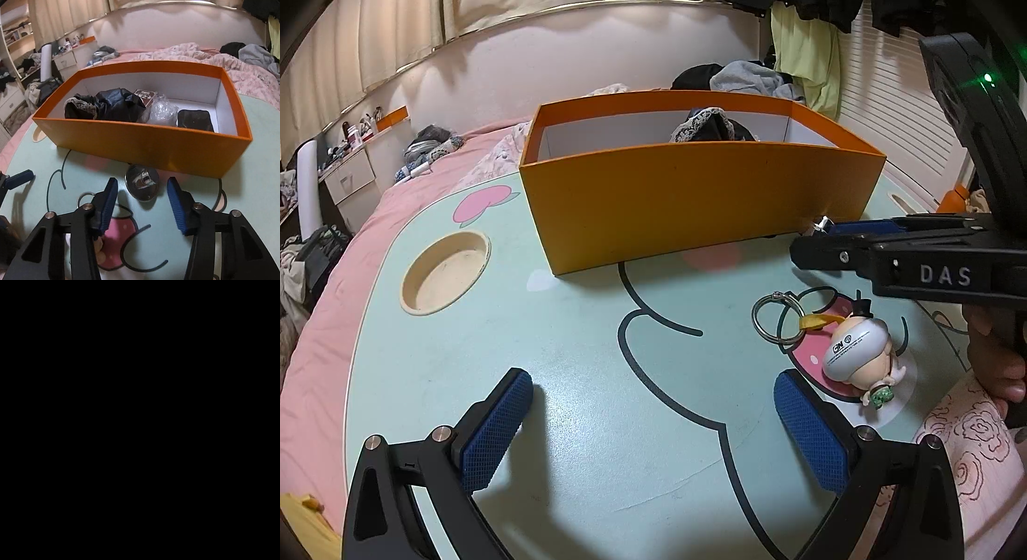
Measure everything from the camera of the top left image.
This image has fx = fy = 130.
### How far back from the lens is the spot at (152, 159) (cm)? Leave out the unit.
12.3

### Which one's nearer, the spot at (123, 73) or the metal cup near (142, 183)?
metal cup near (142, 183)

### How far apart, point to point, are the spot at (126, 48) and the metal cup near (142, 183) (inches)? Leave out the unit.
62.5

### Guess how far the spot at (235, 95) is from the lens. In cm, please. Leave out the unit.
10.1

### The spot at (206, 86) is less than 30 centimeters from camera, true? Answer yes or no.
Yes.

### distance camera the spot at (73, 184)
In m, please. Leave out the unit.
0.142

